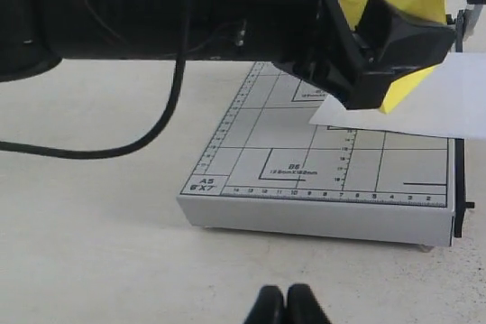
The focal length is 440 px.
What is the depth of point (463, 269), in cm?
25.9
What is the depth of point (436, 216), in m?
0.25
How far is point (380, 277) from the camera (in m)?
0.27
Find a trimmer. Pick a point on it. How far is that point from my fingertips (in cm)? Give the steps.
Where the fingertips would meet: at (284, 315), depth ≈ 12.0 cm
Trimmer: at (316, 180), depth ≈ 28.5 cm
Forward = object depth - fingertip depth = 28.5 - 12.0 = 16.5 cm
Right of the fingertips ≈ 1.9 cm
Down from the fingertips ≈ -4.2 cm
Straight-line distance = sqrt(forward^2 + right^2 + down^2) = sqrt(16.5^2 + 1.9^2 + (-4.2)^2) = 17.1 cm
